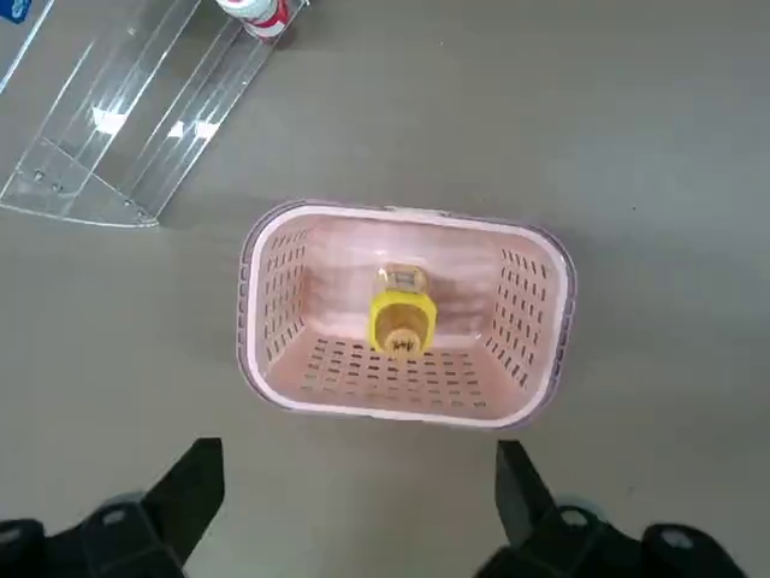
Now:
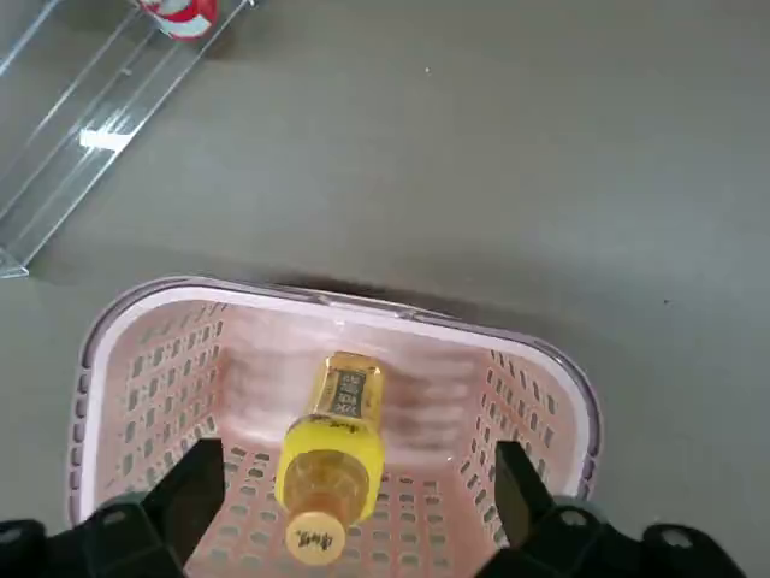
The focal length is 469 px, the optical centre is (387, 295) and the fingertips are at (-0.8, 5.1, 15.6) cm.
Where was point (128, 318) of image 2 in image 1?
[271, 228]
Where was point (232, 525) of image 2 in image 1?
[332, 377]
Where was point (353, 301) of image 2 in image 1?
[407, 207]
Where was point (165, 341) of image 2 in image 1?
[279, 252]
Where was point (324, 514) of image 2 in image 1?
[407, 330]
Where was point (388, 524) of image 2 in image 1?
[437, 376]
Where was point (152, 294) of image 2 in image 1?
[282, 213]
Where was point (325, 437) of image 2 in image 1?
[398, 297]
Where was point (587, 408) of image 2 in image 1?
[566, 267]
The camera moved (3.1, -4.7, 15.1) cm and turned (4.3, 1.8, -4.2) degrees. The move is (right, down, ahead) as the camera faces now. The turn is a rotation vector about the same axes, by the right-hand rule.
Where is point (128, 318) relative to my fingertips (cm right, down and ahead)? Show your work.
In image 1: (271, 228)
Lens distortion: small
With the camera's turn undone = (271, 228) rotated by (-4.3, -1.8, 4.2) degrees = (260, 254)
Parallax in x = 260 - 128 = 132 px
Pixels from centre = 260 - 387 = -127 px
Depth = (focal length · move right - pixels from centre · move ahead) / parallax = (469 · 3.1 - (-127) · 15.1) / 132 = (1453.9 - (-1917.7)) / 132 = 3371.6 / 132 = 25.5 cm
Right of the camera = (x - centre x) · depth / focal length = (128 - 387) · 25.5 / 469 = -14.1 cm
Down from the camera = (y - centre y) · depth / focal length = (318 - 295) · 25.5 / 469 = 1.3 cm
Offset = (right, down, depth) - fingertips = (-14.1, 1.3, 25.5) - (-0.8, 5.1, 15.6) = (-13.3, -3.8, 9.9) cm
Would the fingertips close on that exact spot? no
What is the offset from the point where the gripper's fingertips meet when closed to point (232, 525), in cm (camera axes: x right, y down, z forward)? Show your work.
In image 1: (332, 377)
Lens distortion: small
With the camera's turn undone = (332, 377) rotated by (-4.3, -1.8, 4.2) degrees = (309, 409)
Parallax in y = 409 - 525 = -116 px
Pixels from centre = 409 - 295 = 114 px
Depth = (focal length · move down - pixels from centre · move ahead) / parallax = (469 · (-4.7) - 114 · 15.1) / (-116) = (-2204.3 - 1721.4) / (-116) = -3925.7 / (-116) = 33.8 cm
Right of the camera ≈ -11.2 cm
Down from the camera ≈ 16.8 cm
Offset = (right, down, depth) - fingertips = (-11.2, 16.8, 33.8) - (-0.8, 5.1, 15.6) = (-10.4, 11.7, 18.2) cm
Would the fingertips close on that exact spot? no
